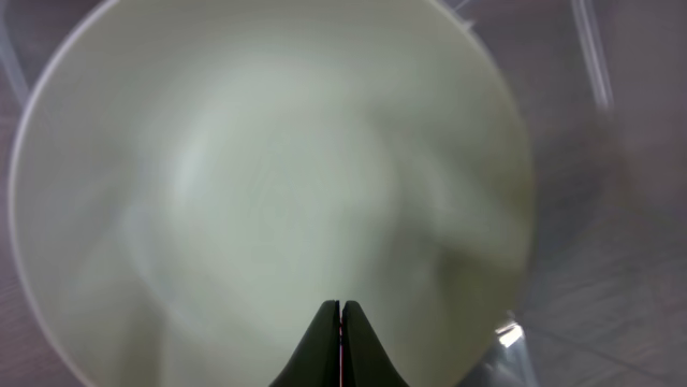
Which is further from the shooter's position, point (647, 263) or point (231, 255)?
point (647, 263)

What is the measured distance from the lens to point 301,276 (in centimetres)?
19.0

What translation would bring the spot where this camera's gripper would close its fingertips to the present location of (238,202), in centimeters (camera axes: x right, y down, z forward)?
(-5.7, -2.9, 9.5)

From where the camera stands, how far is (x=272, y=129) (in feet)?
0.623

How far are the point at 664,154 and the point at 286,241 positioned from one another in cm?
29.9

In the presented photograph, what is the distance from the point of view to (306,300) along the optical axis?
188mm

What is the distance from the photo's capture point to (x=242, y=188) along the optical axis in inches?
7.49

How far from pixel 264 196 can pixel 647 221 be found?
0.291m

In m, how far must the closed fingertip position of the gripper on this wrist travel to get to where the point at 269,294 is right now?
0.102

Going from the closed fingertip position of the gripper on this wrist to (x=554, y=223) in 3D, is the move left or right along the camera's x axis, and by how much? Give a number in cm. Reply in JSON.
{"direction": "right", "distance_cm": 15.4}

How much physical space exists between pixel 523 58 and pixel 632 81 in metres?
0.095

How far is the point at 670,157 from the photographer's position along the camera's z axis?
27.1 cm

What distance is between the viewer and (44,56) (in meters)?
0.189

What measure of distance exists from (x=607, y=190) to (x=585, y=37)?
11.6 centimetres

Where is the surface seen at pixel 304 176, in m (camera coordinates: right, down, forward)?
(-0.022, -0.010, 0.194)

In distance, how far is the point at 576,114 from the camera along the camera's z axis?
0.837 ft

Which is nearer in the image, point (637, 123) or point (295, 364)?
point (295, 364)

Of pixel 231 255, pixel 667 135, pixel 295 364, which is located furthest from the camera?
pixel 667 135

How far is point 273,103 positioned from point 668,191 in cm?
30.8

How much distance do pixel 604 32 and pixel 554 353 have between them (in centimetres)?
24.1

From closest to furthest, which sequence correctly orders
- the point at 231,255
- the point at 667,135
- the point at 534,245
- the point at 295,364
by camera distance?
the point at 295,364
the point at 231,255
the point at 534,245
the point at 667,135

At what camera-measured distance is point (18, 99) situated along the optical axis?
7.48 inches

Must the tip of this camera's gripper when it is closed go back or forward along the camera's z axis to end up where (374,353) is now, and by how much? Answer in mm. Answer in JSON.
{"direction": "back", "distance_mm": 30}

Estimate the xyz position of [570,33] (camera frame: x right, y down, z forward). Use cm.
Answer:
(16.6, -11.8, 25.3)

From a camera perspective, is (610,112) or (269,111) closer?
(269,111)

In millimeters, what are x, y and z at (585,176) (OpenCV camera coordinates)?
(179, -13, 257)

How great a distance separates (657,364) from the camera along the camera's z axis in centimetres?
27.1
